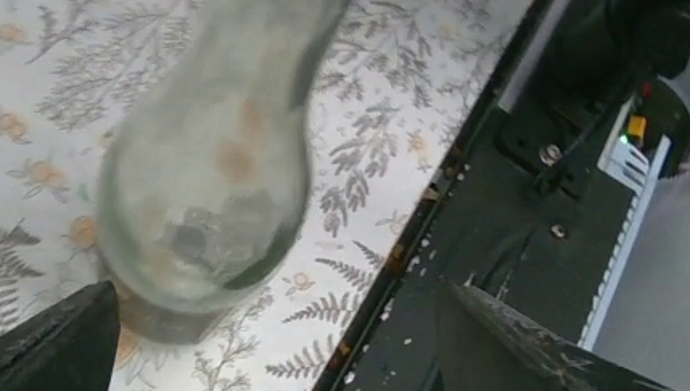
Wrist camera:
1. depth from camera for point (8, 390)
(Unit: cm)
8.5 centimeters
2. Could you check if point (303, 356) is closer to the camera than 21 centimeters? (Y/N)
N
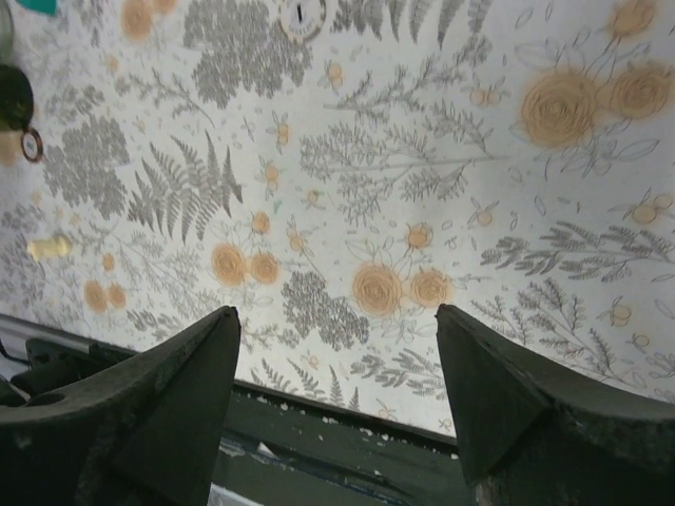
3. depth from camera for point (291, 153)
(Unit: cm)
36.2 centimeters
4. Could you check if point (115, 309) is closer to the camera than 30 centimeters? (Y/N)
N
